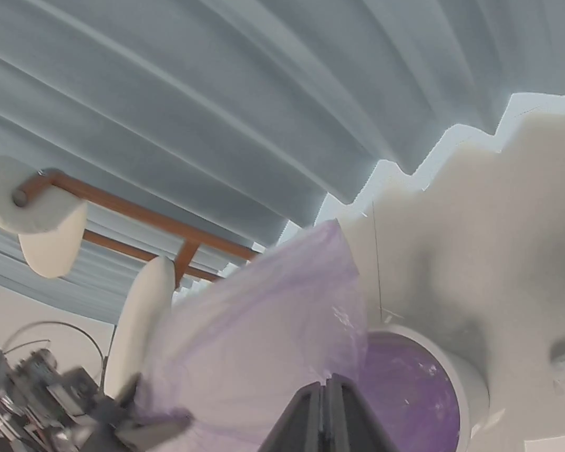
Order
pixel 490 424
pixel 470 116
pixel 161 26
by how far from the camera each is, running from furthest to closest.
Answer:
pixel 470 116, pixel 161 26, pixel 490 424

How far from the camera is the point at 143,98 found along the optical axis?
584 millimetres

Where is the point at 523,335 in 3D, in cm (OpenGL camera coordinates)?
(39.9, -18.0, -32.3)

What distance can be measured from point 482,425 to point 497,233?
365 mm

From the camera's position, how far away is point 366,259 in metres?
0.68

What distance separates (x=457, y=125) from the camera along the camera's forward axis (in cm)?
57.2

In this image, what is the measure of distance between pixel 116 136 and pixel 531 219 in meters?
1.00

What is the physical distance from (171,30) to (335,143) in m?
0.44

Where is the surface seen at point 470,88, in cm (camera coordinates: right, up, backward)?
(34.7, 27.5, -41.6)

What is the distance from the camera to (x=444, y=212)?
0.55 metres

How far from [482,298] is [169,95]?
0.80m

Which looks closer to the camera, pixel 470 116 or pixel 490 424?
pixel 490 424

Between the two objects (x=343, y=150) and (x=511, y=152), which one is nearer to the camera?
(x=511, y=152)

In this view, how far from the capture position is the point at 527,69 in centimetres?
38.5

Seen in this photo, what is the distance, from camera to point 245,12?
1.239 feet

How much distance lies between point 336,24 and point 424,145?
34.9cm

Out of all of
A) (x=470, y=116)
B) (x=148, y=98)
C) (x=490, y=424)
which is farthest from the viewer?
(x=148, y=98)

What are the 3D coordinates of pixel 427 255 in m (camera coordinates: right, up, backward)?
(0.318, -0.061, -0.544)

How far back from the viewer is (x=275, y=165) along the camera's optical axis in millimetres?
769

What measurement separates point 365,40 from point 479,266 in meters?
0.48

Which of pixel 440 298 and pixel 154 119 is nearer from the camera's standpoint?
pixel 440 298

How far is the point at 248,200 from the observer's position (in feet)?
2.95

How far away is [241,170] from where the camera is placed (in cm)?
73.5
